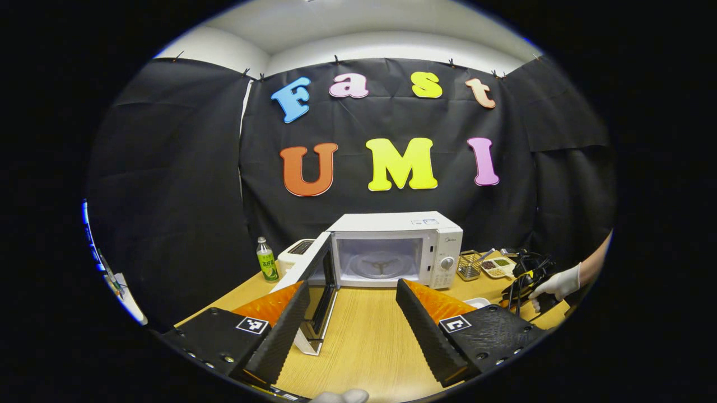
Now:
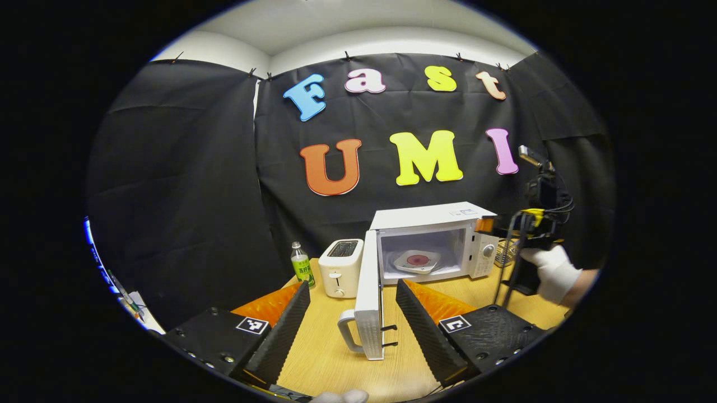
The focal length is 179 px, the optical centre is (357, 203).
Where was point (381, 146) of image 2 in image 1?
[357, 151]
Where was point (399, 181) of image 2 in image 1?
[371, 187]
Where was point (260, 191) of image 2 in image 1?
[240, 187]
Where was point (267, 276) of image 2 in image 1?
[241, 268]
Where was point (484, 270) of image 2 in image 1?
[444, 282]
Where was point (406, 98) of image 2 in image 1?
[388, 104]
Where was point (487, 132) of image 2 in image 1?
[469, 141]
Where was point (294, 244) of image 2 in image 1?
[260, 239]
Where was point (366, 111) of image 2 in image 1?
[346, 116]
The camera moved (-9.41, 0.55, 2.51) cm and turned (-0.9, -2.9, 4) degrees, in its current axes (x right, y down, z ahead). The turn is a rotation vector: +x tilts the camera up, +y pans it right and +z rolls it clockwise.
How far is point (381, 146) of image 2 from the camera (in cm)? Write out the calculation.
In image 1: (357, 151)
Lens distortion: too large to triangulate
Estimated depth ≈ 80.1 cm
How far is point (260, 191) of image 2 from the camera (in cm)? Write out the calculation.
In image 1: (240, 187)
Lens distortion: too large to triangulate
Estimated depth ≈ 78.2 cm
